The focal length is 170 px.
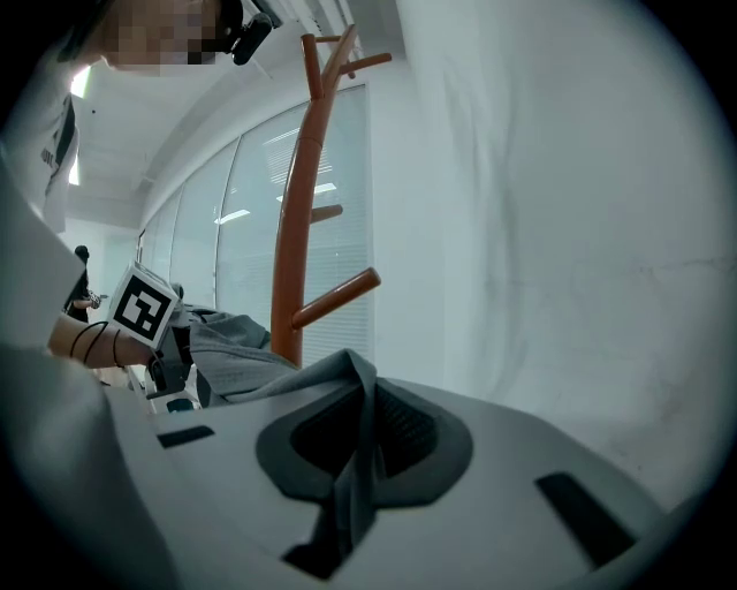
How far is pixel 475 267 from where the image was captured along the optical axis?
31.5 centimetres

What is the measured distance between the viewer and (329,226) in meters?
0.747

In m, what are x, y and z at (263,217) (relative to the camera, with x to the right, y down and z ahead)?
(-0.580, -0.411, 0.817)

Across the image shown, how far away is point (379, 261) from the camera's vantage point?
664mm

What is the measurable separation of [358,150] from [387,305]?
29.67 inches

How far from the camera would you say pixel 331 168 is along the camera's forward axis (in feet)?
2.430

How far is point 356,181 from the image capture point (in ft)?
2.337

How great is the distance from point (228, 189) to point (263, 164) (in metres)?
0.334

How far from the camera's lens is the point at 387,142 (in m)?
0.650

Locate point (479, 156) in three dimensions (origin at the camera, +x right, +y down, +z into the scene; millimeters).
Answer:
(189, -235, 223)

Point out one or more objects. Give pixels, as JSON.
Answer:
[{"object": "garment", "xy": [242, 360]}]

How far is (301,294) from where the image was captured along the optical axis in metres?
0.166

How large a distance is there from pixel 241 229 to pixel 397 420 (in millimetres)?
1175

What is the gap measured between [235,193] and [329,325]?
3.515 feet

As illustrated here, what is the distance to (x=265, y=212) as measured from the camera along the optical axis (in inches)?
32.08

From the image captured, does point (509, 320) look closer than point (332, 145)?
Yes

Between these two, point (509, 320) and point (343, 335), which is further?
point (343, 335)

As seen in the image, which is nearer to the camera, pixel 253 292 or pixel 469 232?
pixel 469 232
